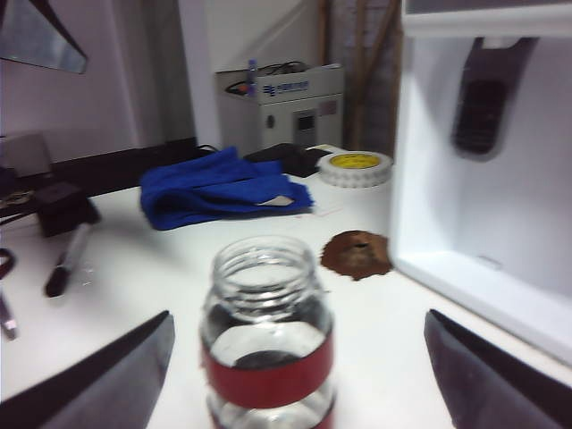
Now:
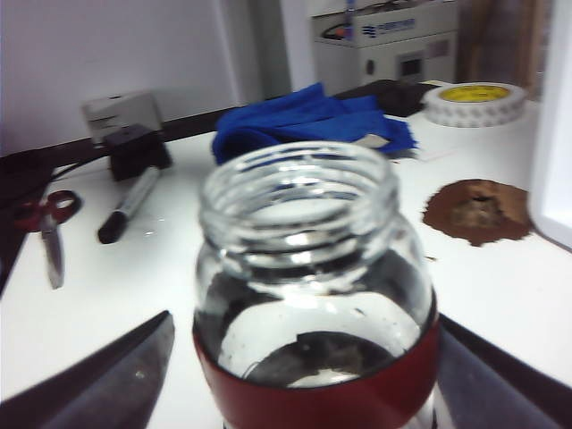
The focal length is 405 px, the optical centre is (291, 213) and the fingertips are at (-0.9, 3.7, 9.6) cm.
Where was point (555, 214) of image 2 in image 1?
[405, 256]
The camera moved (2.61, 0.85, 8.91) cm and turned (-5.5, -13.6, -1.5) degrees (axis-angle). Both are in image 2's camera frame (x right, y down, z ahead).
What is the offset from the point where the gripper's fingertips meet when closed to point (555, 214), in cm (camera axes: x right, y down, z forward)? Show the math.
In image 1: (405, 256)
Lens distortion: small
With the camera's turn undone = (405, 256) rotated by (5.5, 13.6, 1.5) degrees = (517, 224)
Shift in x = 517 − 555 = -38 px
Pixels from centre = 517 − 291 = 226 px
Depth = (focal length × move right − pixels from centre × move ahead) / shift = (405 × 2.61 − 226 × 8.91) / (-38) = (1057.05 − 2013.66) / (-38) = -956.61 / (-38) = 25.2 cm
Right of the camera = (x − centre x) × depth / focal length = (555 − 291) × 25.2 / 405 = 16.4 cm
Down from the camera = (y − centre y) × depth / focal length = (214 − 213) × 25.2 / 405 = 0.1 cm
Offset = (right, down, depth) − fingertips = (16.4, 0.1, 25.2) − (-0.9, 3.7, 9.6) = (17.3, -3.6, 15.6) cm
Would closing now pinch that exact spot? no
